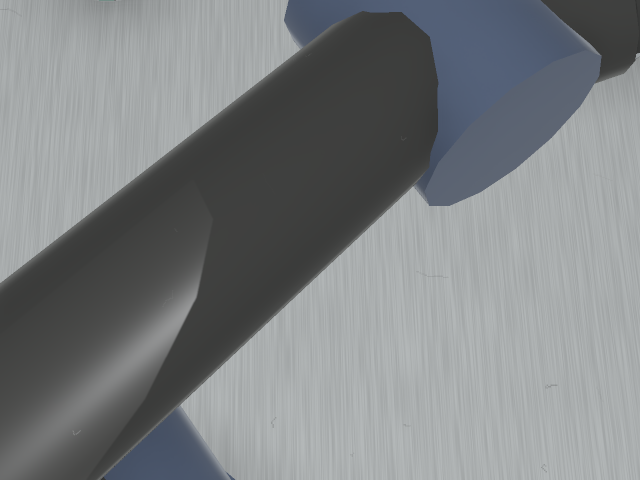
Operator: how far is the spot at pixel (x=77, y=409) from the spot at pixel (x=124, y=167) in real life
Use mm.
Robot: 368
Operator: i need the depth for the spot at pixel (x=591, y=3)
Use mm.
Robot: 445
Operator: At what distance from the camera does the spot at pixel (x=443, y=190) appear? Use mm.
Robot: 461
